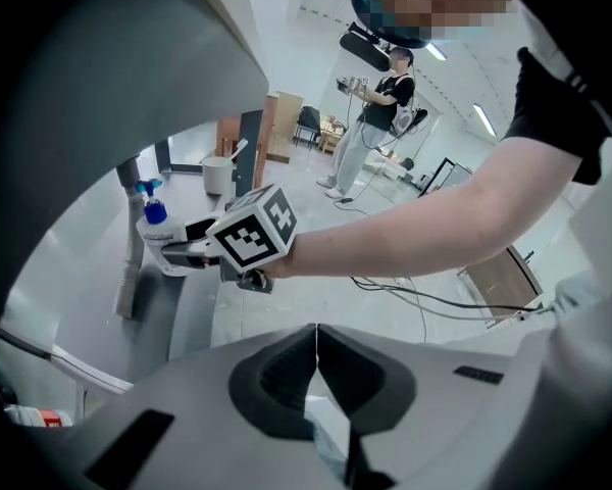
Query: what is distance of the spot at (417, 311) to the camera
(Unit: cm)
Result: approx. 93 cm
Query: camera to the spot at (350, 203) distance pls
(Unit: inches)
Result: approx. 64 in
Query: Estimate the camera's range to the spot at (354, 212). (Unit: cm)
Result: approx. 151 cm
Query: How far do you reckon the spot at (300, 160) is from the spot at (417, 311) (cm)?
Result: approx. 228 cm
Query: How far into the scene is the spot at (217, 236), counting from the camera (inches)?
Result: approx. 6 in
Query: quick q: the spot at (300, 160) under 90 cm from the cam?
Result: no
